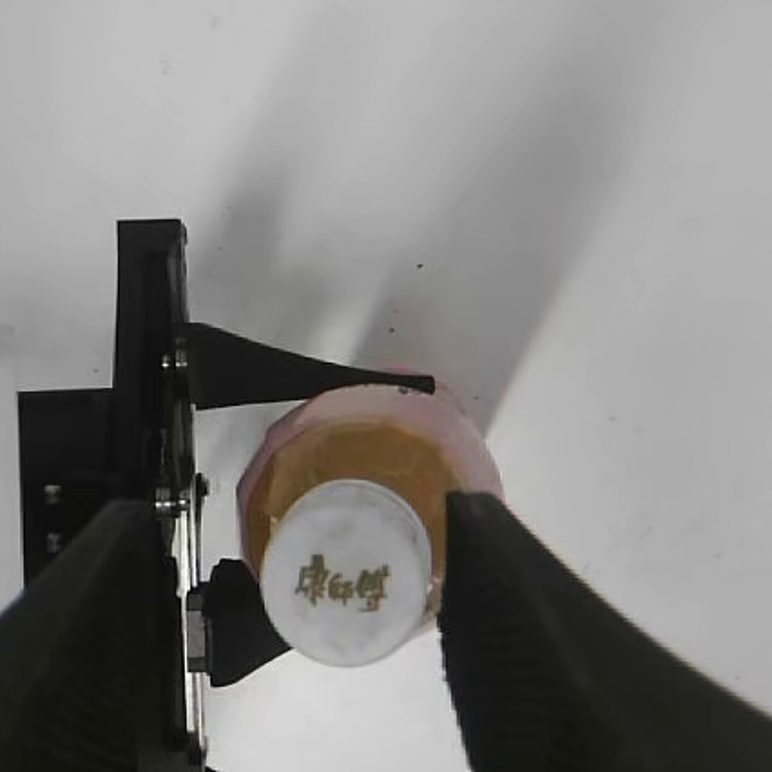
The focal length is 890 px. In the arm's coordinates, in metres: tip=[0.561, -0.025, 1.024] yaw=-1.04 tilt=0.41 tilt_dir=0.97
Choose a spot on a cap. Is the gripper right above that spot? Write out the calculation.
Cap: at (348, 598)
Where the gripper would land: (327, 518)
Offset right in the picture ≈ 0.004 m
Offset up in the picture ≈ -0.013 m
Picture right, in the arm's axes = (cos(yaw), sin(yaw)) = (cos(-1.04), sin(-1.04)) = (0.506, -0.862)
Picture up, in the arm's axes = (-sin(yaw), cos(yaw)) = (0.862, 0.506)
Move = offset right × picture right + offset up × picture up = 0.004 × (0.506, -0.862) + (-0.013) × (0.862, 0.506) = (-0.009, -0.010) m
Target = tip + move = (0.561, -0.025) + (-0.009, -0.010) = (0.552, -0.035) m
Length of the move = √((-0.009)² + (-0.010)²) = 0.013 m
Lined up (within 0.02 m)? 0.013 < 0.02, so yes
